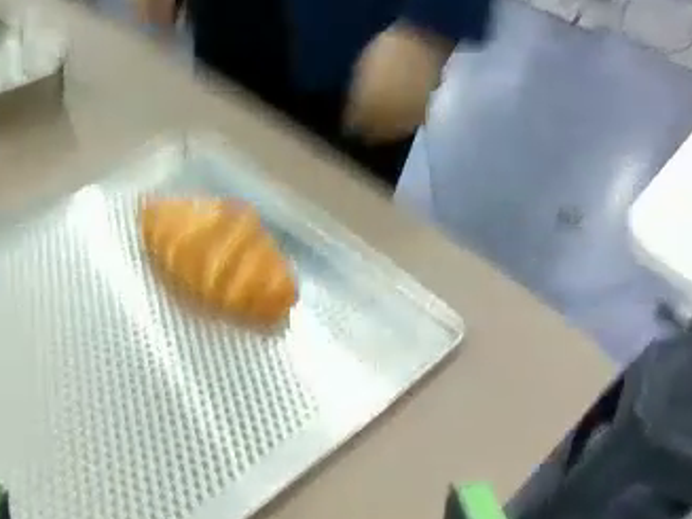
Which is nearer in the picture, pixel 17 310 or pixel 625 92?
pixel 17 310

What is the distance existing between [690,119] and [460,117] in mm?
1039

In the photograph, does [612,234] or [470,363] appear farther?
[612,234]

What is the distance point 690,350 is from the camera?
49.03 inches

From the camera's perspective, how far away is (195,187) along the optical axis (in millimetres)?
631

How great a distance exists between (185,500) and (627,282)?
1813mm

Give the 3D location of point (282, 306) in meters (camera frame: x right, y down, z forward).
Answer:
(-0.043, 0.032, 0.520)

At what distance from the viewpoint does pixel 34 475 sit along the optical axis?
1.362 ft

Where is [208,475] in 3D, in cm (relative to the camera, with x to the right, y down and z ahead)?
(-8.0, 12.9, 43.9)

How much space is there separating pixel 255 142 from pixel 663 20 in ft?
11.465

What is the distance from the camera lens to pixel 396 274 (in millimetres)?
593

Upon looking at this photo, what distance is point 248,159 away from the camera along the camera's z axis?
26.33 inches

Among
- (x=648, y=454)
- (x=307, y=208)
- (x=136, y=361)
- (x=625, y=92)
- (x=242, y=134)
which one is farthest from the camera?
(x=625, y=92)

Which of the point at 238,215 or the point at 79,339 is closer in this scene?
the point at 79,339

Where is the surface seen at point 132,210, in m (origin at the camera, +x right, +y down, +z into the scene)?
(-0.171, -0.040, 0.597)

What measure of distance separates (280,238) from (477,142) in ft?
6.177

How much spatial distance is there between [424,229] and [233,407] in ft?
0.788

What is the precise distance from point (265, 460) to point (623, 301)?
170.0cm

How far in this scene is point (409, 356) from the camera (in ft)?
1.746

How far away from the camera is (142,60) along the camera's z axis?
2.543 ft

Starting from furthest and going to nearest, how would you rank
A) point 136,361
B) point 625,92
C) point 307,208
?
point 625,92 > point 307,208 > point 136,361

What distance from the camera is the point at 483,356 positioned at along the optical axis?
0.546 metres

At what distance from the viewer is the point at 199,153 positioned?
65.8cm
